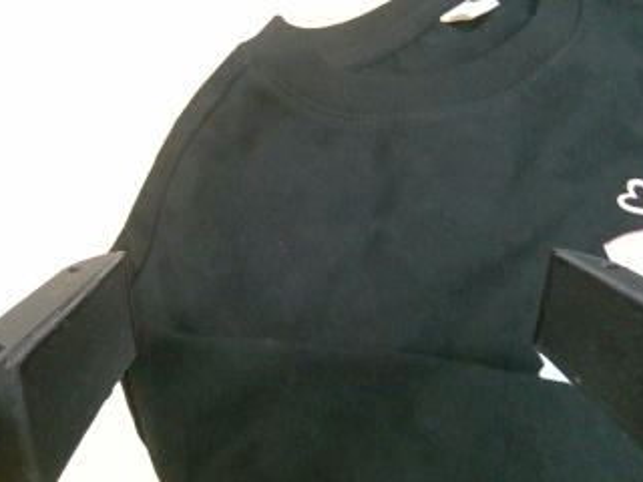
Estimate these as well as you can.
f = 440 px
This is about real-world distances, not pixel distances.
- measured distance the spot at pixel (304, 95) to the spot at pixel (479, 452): 12cm.
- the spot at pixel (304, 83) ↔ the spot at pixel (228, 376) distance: 11cm.
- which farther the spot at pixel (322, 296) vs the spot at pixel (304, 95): The spot at pixel (304, 95).
